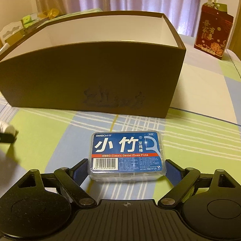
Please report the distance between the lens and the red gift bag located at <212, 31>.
29.1 cm
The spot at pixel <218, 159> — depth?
15.9 cm
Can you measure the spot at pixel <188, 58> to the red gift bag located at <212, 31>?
14.6 cm
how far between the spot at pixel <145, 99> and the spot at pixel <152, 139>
6.6 cm
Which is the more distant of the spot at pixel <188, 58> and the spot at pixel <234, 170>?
The spot at pixel <188, 58>
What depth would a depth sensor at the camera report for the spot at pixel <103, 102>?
20.1 cm
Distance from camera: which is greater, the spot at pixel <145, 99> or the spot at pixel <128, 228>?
The spot at pixel <145, 99>
